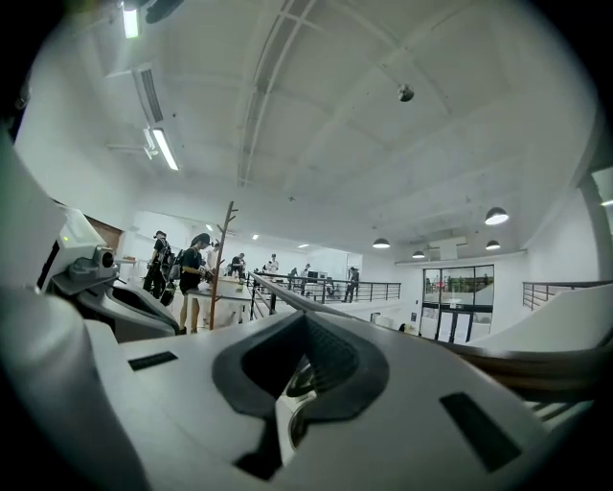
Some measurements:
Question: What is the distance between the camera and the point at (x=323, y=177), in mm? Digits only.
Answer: 3485

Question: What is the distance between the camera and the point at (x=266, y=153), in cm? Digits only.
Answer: 283.5

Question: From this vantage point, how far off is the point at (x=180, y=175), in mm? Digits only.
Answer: 3146

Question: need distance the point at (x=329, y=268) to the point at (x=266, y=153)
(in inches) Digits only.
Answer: 164.7

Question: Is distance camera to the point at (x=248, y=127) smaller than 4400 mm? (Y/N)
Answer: Y

